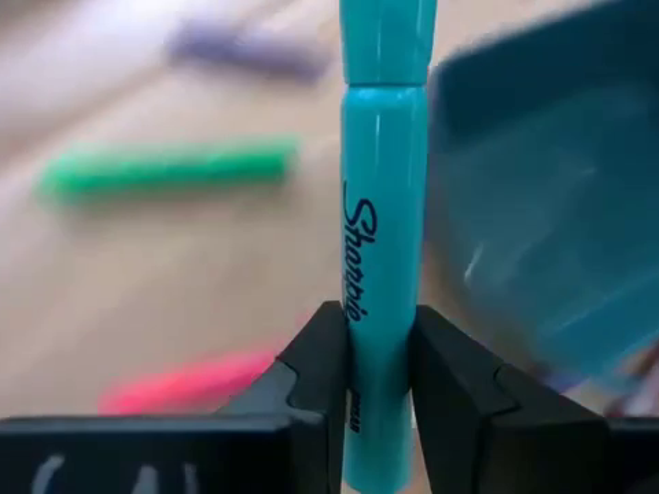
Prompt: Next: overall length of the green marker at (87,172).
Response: ~12.9cm

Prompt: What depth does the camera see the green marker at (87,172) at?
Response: ~22.4cm

